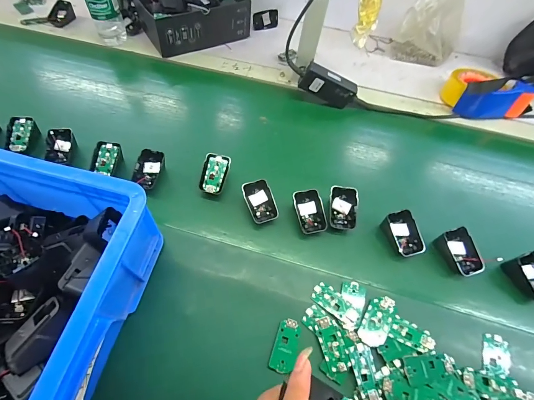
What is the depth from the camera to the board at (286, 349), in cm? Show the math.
Edge pixels: (294, 320), (278, 373)
Actual size across the view ≈ 7.4 cm
Size in the image = √((294 - 278)² + (373 - 320)²) = 55 px
Focal length ≈ 300 px
Depth = focal length × actual size / size in the image = 300 × 7.4 / 55 = 40.4 cm
